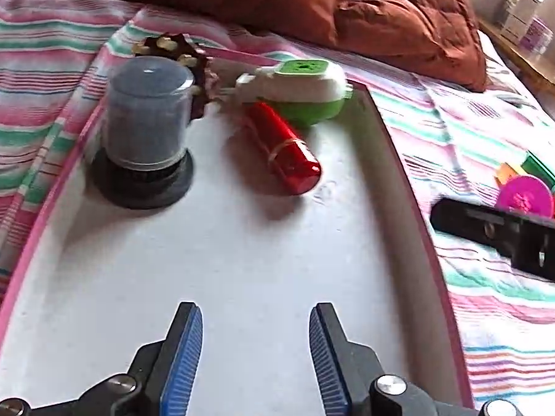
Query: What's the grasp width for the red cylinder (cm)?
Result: approx. 2.3 centimeters
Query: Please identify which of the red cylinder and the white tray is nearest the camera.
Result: the white tray
